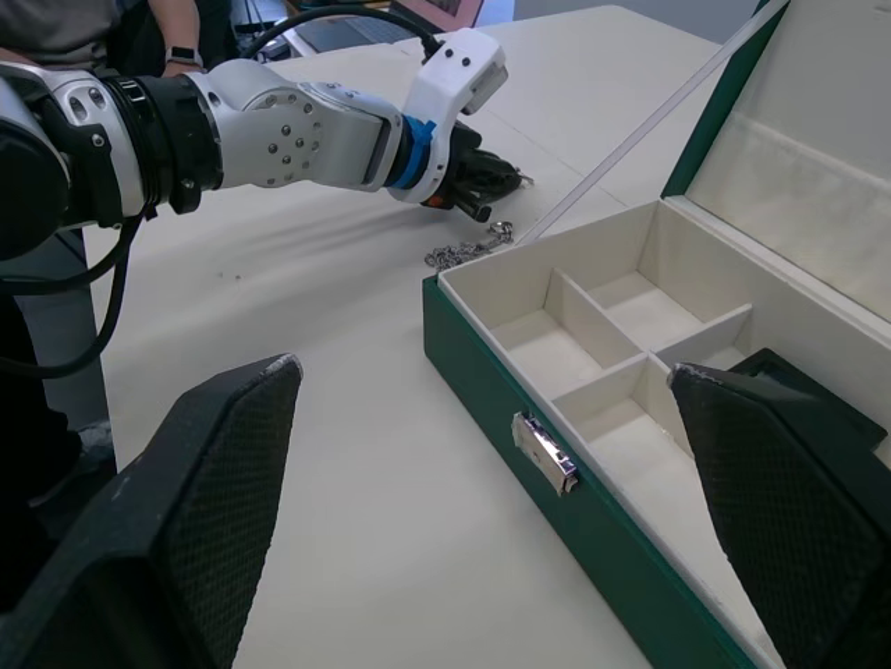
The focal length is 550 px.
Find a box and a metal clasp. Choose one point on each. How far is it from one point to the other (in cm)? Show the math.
Box: at (558, 335), depth ≈ 33.5 cm
Metal clasp: at (533, 439), depth ≈ 22.2 cm
Difference across the image ≈ 5.3 cm
Depth difference = 33.5 - 22.2 = 11.3 cm
Straight-line distance = √(difference across the image² + depth difference²) = √(5.3² + 11.3²) = 12.5 cm
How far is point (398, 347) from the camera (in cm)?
33.2
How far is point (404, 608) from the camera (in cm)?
22.6
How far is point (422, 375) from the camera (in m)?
0.316
